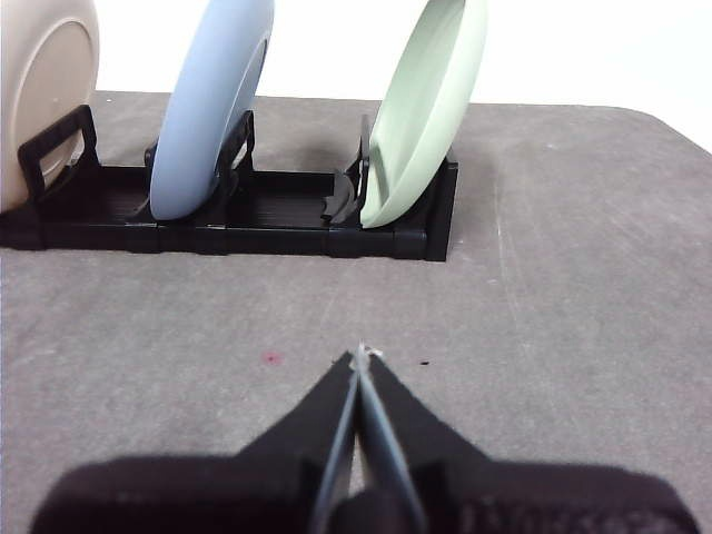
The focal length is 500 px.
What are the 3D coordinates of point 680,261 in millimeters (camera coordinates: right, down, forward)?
(246, -3, 393)

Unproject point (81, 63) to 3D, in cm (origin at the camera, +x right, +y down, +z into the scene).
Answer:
(-21.9, -15.6, 39.0)

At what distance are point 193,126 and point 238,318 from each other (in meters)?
0.12

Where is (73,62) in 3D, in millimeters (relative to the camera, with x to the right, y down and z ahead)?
(-218, -152, 377)

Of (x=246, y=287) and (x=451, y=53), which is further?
(x=246, y=287)

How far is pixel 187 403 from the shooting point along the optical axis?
263 mm

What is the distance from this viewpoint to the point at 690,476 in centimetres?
23.8

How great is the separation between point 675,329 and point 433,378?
169 millimetres

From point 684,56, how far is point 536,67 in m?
0.20

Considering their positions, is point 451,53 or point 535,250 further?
point 535,250

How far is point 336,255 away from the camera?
38.3cm

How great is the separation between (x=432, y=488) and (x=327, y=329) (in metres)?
0.26

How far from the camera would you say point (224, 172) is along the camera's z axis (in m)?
0.36

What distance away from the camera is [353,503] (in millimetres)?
84

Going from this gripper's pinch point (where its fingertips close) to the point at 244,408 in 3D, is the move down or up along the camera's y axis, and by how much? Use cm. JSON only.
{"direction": "down", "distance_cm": 4.5}

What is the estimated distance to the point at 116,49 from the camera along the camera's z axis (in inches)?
26.86

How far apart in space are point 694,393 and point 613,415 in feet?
0.18

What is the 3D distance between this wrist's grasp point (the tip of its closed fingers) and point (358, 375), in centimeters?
1.3

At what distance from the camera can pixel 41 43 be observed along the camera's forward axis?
0.32 meters

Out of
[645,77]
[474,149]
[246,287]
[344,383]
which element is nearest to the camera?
[344,383]

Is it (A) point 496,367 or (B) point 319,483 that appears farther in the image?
(A) point 496,367

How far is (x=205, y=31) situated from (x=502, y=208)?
0.952ft

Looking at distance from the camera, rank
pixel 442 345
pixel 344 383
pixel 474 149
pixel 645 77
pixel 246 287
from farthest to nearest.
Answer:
pixel 645 77, pixel 474 149, pixel 246 287, pixel 442 345, pixel 344 383

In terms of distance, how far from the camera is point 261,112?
2.167ft

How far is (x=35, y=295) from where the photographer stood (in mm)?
330

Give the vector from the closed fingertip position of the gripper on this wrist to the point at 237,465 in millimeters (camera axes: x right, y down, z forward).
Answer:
(-15, -7, -67)

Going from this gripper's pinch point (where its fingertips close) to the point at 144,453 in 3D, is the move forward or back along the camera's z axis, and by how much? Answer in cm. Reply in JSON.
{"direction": "forward", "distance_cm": 11.4}
